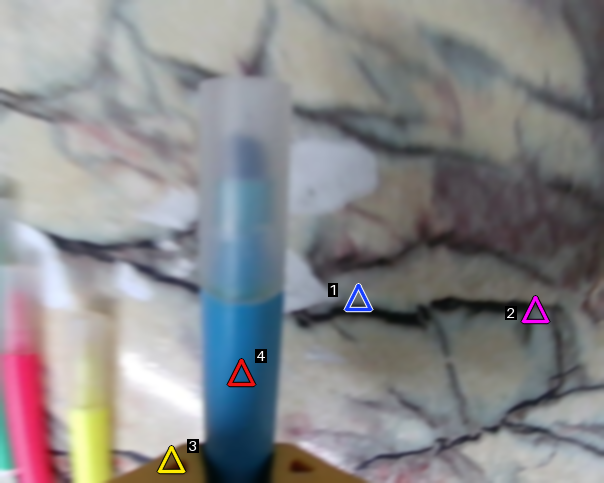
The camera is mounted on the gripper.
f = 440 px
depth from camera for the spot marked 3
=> 7.7cm
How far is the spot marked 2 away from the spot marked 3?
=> 11.9cm
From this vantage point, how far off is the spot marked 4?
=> 7.3cm
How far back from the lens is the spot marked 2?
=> 13.1cm
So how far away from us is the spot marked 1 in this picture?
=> 13.7cm
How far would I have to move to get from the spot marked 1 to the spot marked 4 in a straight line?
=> 7.0cm
